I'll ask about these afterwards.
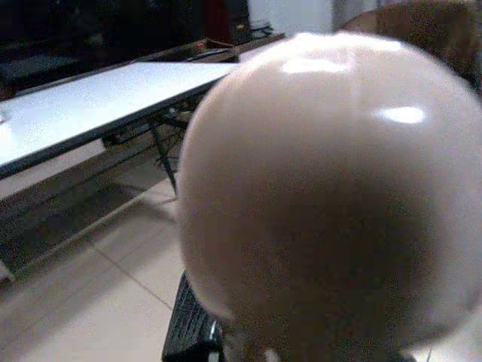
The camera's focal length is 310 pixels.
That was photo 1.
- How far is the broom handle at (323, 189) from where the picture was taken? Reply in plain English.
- Roughly 3.3 inches.
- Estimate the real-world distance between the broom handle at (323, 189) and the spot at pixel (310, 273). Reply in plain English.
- My estimate is 1.0 inches.
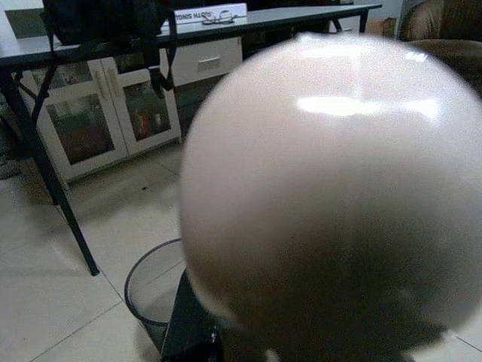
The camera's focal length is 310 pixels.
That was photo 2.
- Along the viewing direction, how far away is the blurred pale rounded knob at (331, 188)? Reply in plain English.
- That's 2.2 inches.
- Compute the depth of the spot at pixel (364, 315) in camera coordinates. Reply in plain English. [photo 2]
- Roughly 2.4 inches.
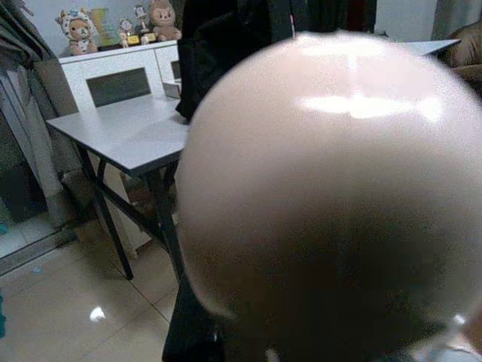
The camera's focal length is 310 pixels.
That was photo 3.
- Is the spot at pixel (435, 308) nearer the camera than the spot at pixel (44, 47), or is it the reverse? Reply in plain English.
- The spot at pixel (435, 308).
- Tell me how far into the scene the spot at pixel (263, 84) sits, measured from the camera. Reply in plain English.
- Close to 3.0 inches.
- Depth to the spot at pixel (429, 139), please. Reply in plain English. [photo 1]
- 3.2 inches.
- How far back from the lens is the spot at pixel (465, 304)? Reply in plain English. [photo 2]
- That's 2.6 inches.
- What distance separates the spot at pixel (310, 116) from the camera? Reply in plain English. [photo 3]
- 2.6 inches.
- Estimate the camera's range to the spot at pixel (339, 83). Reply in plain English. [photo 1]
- It's 3.9 inches away.
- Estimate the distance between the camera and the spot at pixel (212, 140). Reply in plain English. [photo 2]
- Maybe 2.6 inches.
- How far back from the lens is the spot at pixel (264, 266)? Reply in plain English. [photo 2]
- It's about 2.4 inches away.
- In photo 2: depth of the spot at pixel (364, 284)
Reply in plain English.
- The depth is 2.3 inches.
